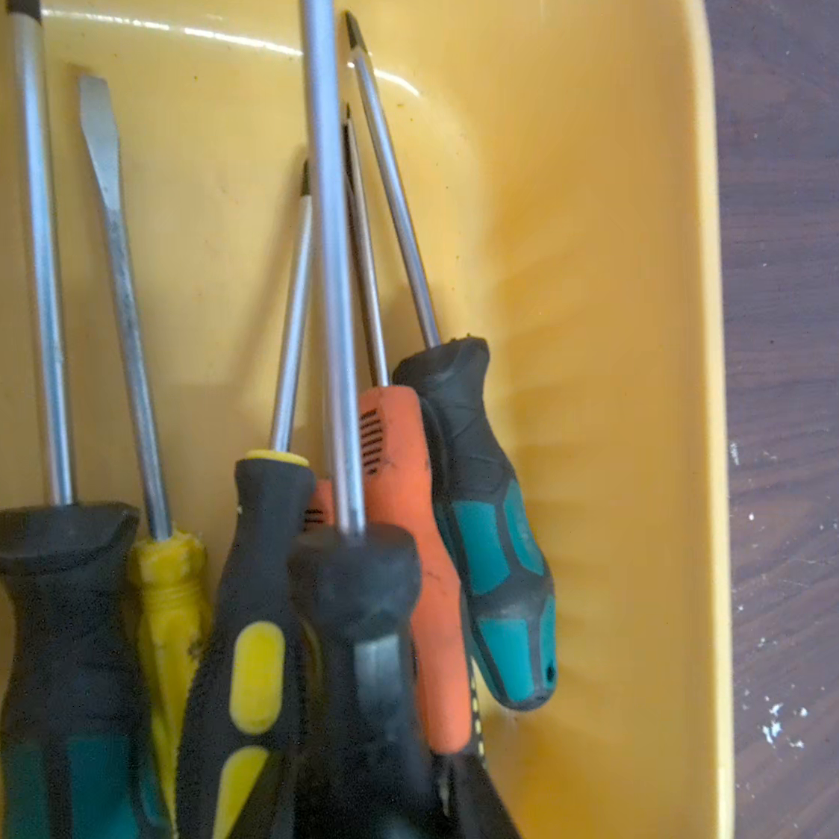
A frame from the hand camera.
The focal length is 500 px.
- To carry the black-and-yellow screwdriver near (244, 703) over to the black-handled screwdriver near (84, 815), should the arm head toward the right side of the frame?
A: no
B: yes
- A
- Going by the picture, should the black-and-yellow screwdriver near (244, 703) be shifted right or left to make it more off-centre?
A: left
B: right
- A
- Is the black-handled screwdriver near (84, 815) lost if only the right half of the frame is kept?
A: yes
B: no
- A
